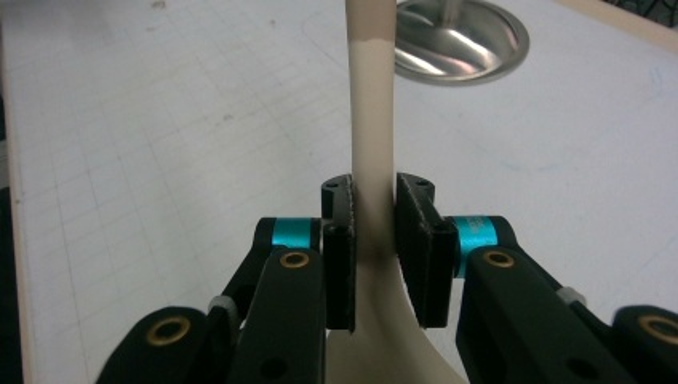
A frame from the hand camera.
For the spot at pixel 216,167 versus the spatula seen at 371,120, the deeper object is the spot at pixel 216,167.
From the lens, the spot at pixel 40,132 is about 0.296 m away.
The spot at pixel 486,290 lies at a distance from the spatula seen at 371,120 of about 0.050 m.
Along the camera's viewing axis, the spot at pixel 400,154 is 0.250 m out.
